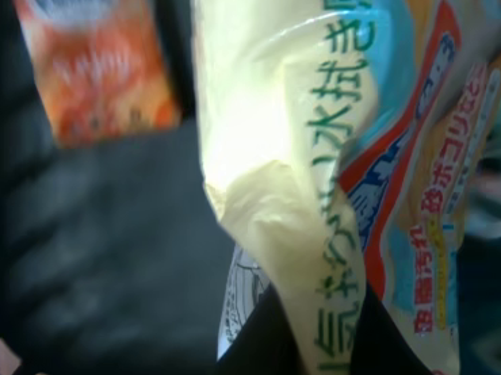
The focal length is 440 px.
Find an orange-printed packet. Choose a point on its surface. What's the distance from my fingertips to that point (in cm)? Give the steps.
Where the fingertips would meet: at (312, 288), depth ≈ 9.5 cm
Orange-printed packet: at (83, 4), depth ≈ 18.5 cm
Ahead = object depth - fingertip depth = 18.5 - 9.5 = 9.0 cm
Right of the fingertips ≈ -9.8 cm
Down from the fingertips ≈ -8.8 cm
Distance = sqrt(ahead^2 + right^2 + down^2) = sqrt(9.0^2 + (-9.8)^2 + (-8.8)^2) = 16.0 cm
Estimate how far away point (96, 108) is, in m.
0.189
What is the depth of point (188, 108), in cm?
22.1
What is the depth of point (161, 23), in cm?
21.3
